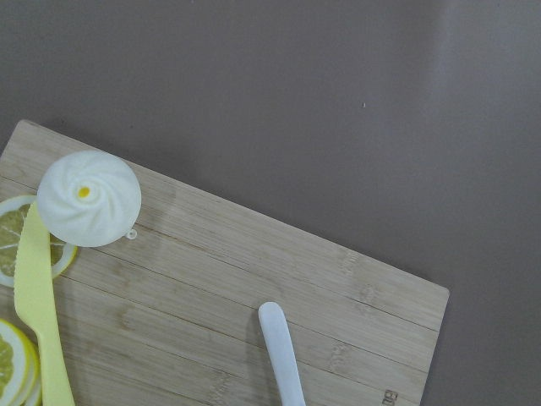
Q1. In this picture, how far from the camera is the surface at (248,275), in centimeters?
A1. 27.5

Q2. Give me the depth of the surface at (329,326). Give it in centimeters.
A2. 28.1

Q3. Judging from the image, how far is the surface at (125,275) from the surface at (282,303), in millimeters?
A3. 108

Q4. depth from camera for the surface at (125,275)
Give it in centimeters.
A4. 25.9

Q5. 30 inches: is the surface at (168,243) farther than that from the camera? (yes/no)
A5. No

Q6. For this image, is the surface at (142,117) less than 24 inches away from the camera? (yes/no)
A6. Yes

